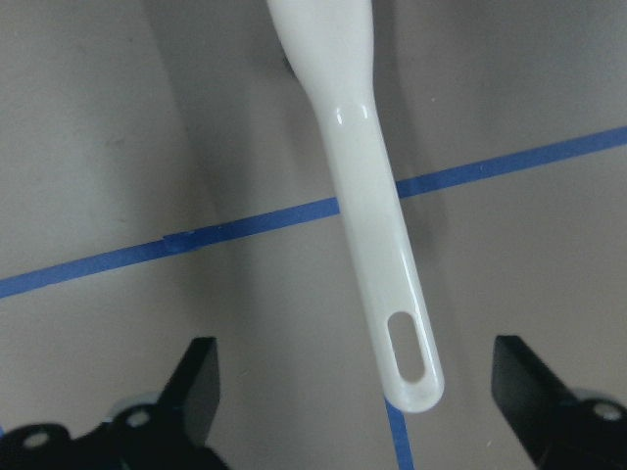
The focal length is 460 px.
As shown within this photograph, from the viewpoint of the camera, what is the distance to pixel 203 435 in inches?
4.72

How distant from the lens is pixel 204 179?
23.6 cm

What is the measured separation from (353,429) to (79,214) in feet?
0.681

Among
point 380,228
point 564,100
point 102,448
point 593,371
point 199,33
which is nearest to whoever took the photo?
point 102,448

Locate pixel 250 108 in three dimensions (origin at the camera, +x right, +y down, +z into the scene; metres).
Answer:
(-0.035, -0.062, 0.227)

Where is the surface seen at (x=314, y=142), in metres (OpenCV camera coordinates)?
(-0.003, -0.047, 0.235)

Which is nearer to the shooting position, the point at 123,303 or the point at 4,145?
the point at 4,145

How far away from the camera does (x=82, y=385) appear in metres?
0.271

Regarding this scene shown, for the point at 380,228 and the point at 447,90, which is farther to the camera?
the point at 447,90

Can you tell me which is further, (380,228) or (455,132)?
(455,132)

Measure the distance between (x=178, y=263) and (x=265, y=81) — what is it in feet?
0.352

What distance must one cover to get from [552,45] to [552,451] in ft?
0.661

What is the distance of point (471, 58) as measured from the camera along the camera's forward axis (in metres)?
0.227

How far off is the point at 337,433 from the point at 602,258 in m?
0.194

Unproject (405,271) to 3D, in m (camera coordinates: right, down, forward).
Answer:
(0.032, 0.014, 0.175)

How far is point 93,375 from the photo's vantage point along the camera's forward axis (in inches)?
10.58

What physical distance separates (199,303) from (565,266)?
0.698 ft

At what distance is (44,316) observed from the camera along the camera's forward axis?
25.5 centimetres

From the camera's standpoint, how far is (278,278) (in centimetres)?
25.8

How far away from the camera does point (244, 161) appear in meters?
0.235

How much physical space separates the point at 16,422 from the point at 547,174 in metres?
0.342

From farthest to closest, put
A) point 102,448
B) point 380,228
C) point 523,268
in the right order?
point 523,268 → point 380,228 → point 102,448

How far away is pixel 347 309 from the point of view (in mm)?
268
